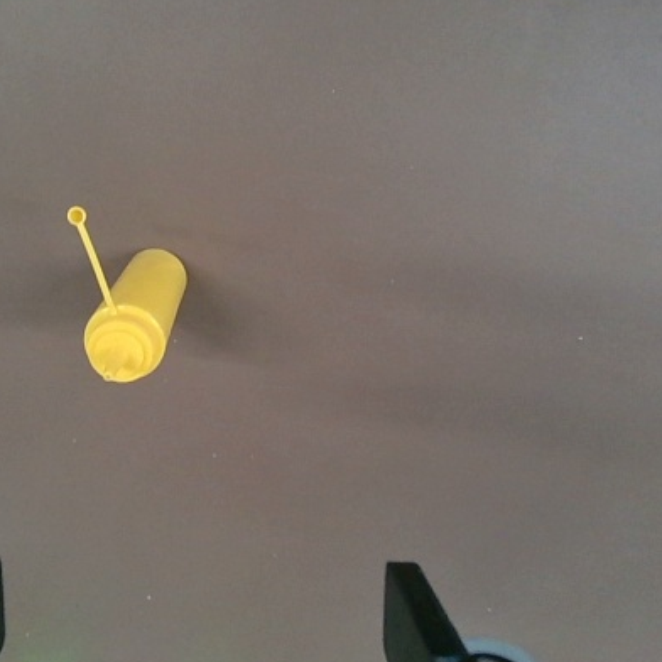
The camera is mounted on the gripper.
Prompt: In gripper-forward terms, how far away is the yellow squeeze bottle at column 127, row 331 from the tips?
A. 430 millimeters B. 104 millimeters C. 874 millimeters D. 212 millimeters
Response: D

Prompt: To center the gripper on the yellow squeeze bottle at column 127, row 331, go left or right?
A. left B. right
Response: A

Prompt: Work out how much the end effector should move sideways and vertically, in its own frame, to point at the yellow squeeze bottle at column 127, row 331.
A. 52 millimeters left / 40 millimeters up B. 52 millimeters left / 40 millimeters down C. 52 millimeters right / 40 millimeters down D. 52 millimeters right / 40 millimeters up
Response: A

